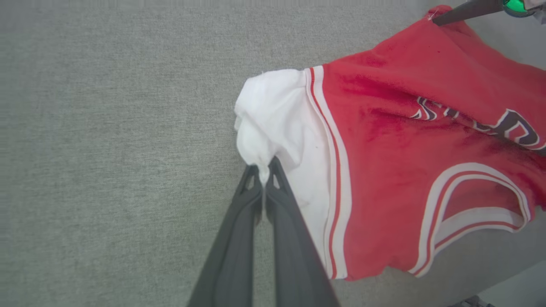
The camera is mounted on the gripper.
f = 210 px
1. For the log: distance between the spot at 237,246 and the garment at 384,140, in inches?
6.6
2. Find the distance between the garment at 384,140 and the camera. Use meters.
0.182
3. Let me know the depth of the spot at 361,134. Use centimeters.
17.8
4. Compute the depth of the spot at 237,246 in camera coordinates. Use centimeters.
6.1
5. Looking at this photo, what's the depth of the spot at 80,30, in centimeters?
17.1
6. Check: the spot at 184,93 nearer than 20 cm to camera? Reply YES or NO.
YES.
